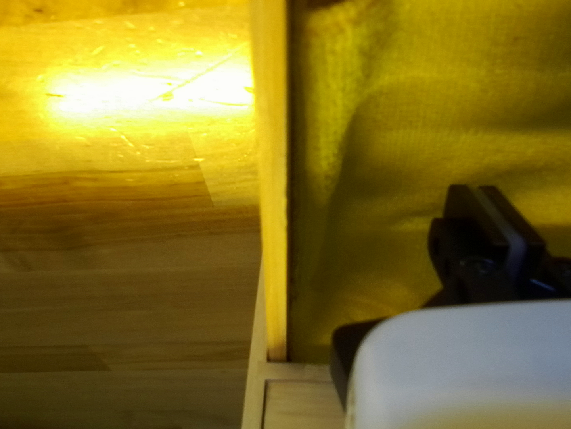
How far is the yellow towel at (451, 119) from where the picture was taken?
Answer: Roughly 13.9 cm.
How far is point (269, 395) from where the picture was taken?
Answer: Roughly 14.1 cm.
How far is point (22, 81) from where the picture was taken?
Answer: Roughly 16.5 cm.
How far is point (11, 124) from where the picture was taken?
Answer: Roughly 18.0 cm.
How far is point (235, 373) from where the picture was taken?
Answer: Roughly 35.0 cm.
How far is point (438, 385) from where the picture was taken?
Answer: Roughly 6.4 cm.
